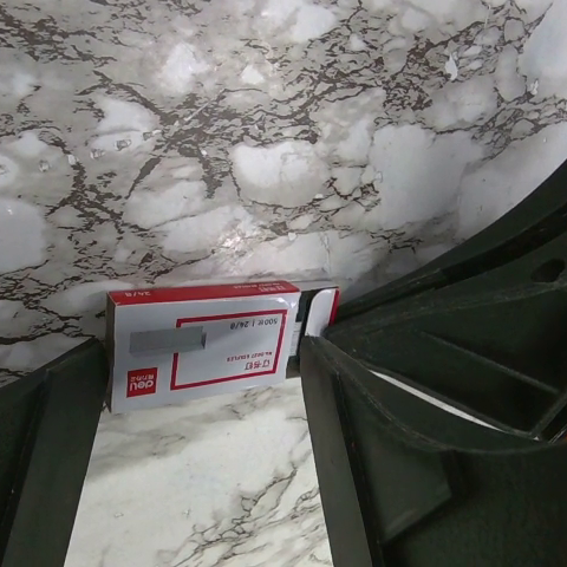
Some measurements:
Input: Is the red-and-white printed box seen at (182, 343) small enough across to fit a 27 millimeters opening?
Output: No
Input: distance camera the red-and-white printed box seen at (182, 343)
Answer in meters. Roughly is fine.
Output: Around 0.15 meters
